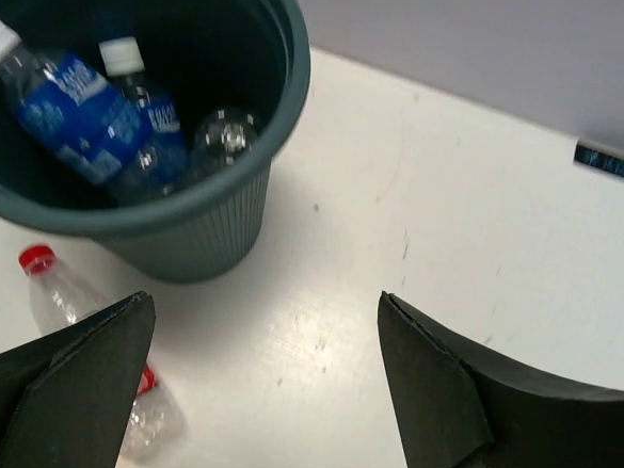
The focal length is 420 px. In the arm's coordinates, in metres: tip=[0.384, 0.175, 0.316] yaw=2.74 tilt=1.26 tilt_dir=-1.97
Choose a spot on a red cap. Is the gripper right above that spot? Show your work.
Red cap: pixel (37, 258)
Spot straight below the gripper: (269, 379)
Error right in the image ≈ -0.232 m
Error up in the image ≈ 0.106 m
Image right, in the arm's axes = (cos(yaw), sin(yaw)) = (cos(2.74), sin(2.74)) = (-0.920, 0.391)
Image up, in the arm's axes = (-sin(yaw), cos(yaw)) = (-0.391, -0.920)
Move = error right · image right + error up · image up = -0.232 · (-0.920, 0.391) + 0.106 · (-0.391, -0.920) = (0.172, -0.188) m
New position = tip + move = (0.384, 0.175) + (0.172, -0.188) = (0.556, -0.013) m
Length of the move = √(0.172² + (-0.188)²) = 0.255 m
Lined up (within 0.02 m)? 0.255 ≥ 0.02, so no
